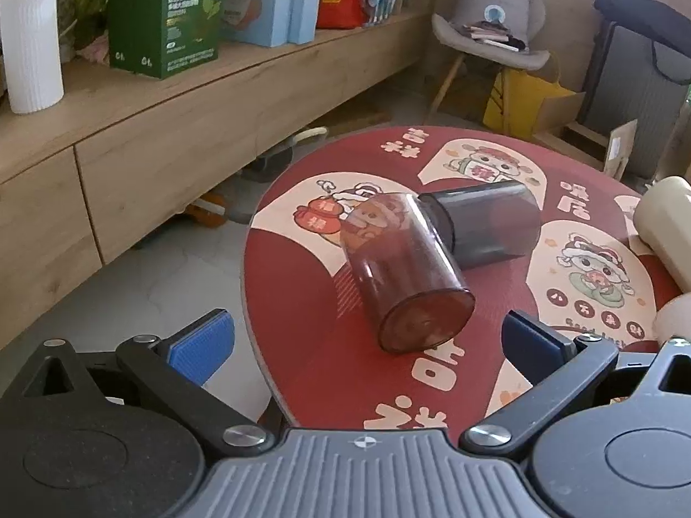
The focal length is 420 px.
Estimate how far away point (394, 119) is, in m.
1.625
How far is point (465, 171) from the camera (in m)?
0.491
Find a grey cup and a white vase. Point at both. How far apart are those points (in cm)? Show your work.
Grey cup: at (484, 222), depth ~ 30.8 cm
White vase: at (31, 47), depth ~ 40.5 cm
Difference in the image plane ~ 61.3 cm
Depth difference = 40.5 - 30.8 = 9.7 cm
Total distance = sqrt(difference in the image plane**2 + depth difference**2) = sqrt(61.3**2 + 9.7**2) = 62.1 cm
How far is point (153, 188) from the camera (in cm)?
62.8
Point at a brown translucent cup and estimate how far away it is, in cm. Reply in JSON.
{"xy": [406, 272], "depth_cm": 24.0}
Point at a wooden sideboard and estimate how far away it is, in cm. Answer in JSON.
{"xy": [95, 150], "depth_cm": 47.8}
